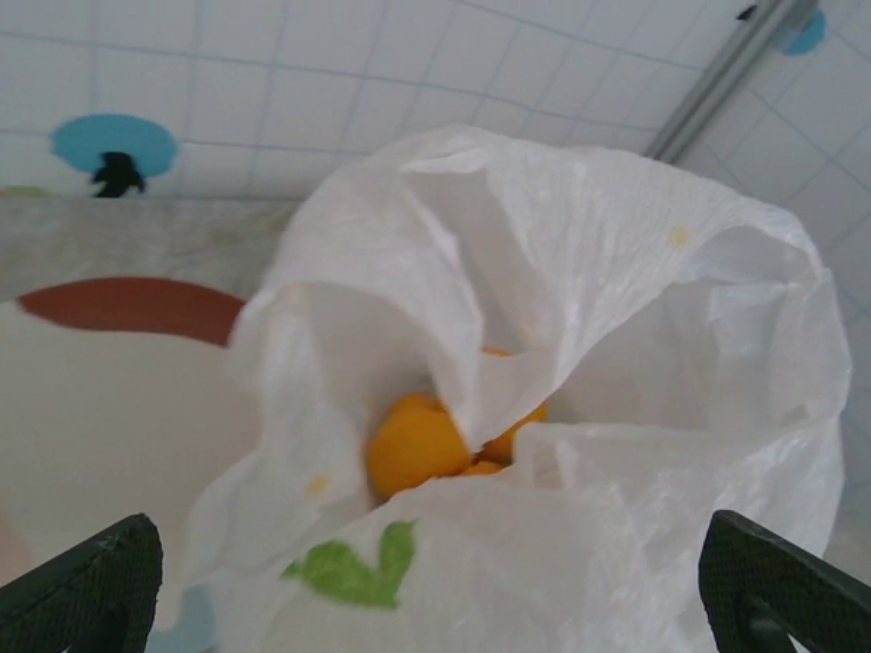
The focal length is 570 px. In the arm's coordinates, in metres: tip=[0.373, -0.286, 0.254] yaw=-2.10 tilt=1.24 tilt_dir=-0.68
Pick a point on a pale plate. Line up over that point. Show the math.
Pale plate: pixel (94, 419)
Where the gripper would land: below the picture
Error right in the picture ≈ -0.111 m
Error up in the picture ≈ 0.153 m
Picture right, in the arm's axes = (cos(yaw), sin(yaw)) = (cos(-2.10), sin(-2.10)) = (-0.505, -0.863)
Picture up, in the arm's axes = (-sin(yaw), cos(yaw)) = (0.863, -0.505)
Move = error right · picture right + error up · picture up = -0.111 · (-0.505, -0.863) + 0.153 · (0.863, -0.505) = (0.188, 0.019) m
Goal = tip + move = (0.373, -0.286) + (0.188, 0.019) = (0.561, -0.267) m
Length of the move = √(0.188² + 0.019²) = 0.189 m
Lined up to begin with (within 0.02 m)? 0.189 ≥ 0.02, so no
